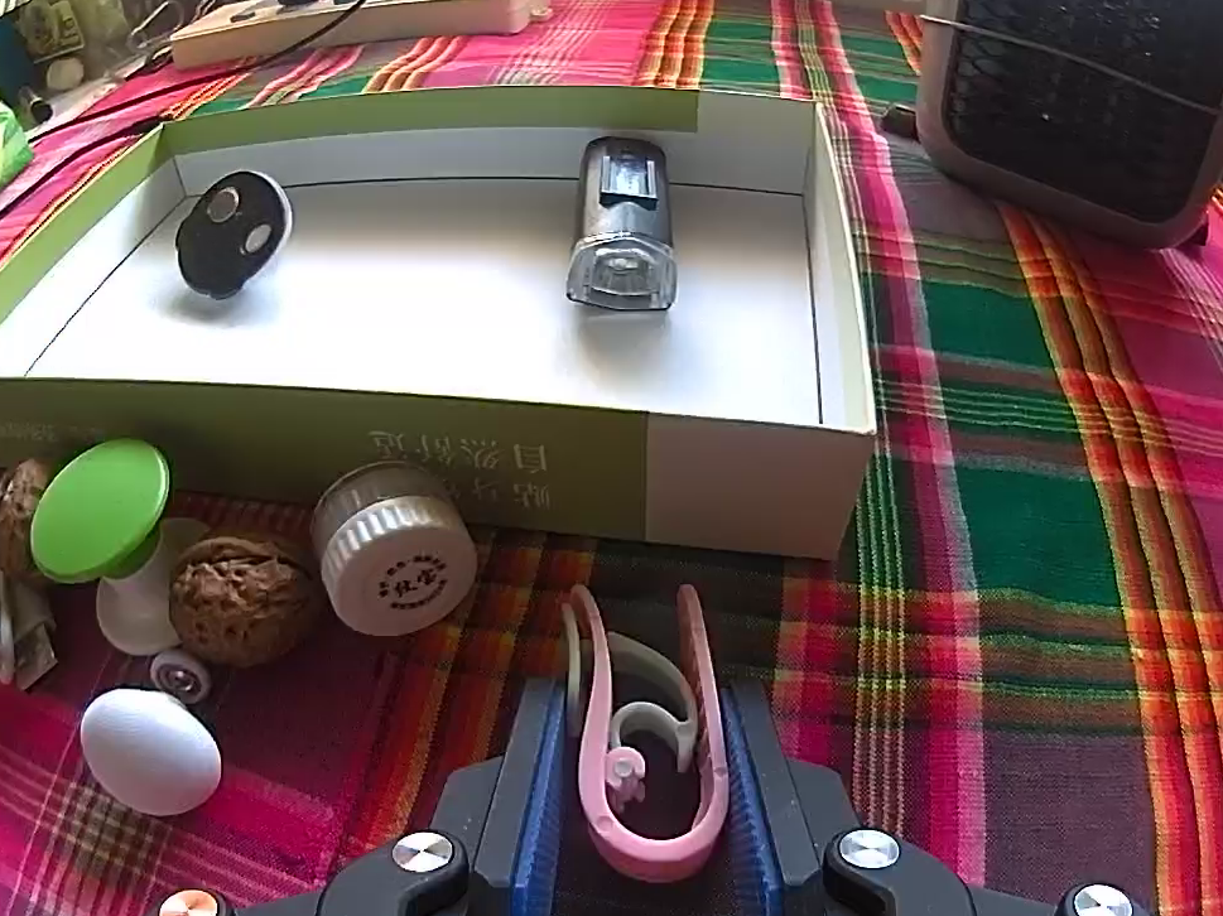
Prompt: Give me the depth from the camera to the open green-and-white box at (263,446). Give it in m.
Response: Close to 0.138 meters.

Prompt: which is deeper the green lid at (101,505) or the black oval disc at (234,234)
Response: The black oval disc is the farther one.

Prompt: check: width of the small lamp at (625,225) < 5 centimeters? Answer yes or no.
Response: Yes.

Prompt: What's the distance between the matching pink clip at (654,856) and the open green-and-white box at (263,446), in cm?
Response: Roughly 10.3 centimeters in a straight line.

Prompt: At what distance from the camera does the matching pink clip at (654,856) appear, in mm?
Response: Its depth is about 101 millimeters.

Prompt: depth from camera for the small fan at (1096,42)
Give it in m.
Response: Around 0.183 meters.

